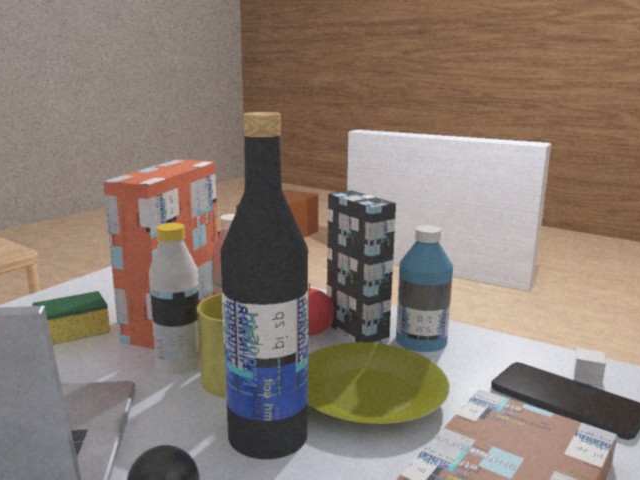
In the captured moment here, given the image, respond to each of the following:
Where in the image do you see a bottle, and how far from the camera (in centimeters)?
(174,302), 65.3 centimeters

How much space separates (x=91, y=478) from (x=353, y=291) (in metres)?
0.371

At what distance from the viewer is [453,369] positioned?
0.702 metres

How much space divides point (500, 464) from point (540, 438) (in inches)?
2.26

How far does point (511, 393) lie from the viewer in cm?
64.6

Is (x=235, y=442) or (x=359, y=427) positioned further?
(x=359, y=427)

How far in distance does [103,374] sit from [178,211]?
8.35 inches

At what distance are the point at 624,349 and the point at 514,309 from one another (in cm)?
42.7

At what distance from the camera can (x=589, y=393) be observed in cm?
64.3

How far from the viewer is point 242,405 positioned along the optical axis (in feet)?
1.733

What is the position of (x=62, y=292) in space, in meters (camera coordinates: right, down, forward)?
(-0.395, 0.081, 0.905)

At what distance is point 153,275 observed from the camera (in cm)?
65.0

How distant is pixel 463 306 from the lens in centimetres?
247.3

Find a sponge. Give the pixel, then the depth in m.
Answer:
(76, 316), 0.745 m

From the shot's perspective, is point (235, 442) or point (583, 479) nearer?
point (583, 479)

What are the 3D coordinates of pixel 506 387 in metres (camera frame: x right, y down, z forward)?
(0.196, 0.156, 0.651)

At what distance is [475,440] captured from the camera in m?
0.527

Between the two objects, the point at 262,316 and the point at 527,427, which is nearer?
the point at 262,316

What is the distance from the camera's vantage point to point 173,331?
0.663 m
